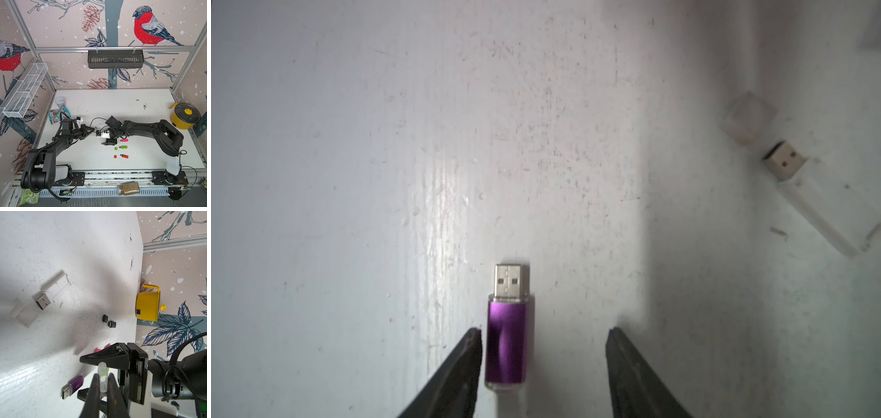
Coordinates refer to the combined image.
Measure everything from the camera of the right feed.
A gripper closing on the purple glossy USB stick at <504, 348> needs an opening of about 0.7 in.
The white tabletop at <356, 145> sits 4.5 in from the camera.
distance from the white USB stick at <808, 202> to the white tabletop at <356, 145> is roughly 8.3 in
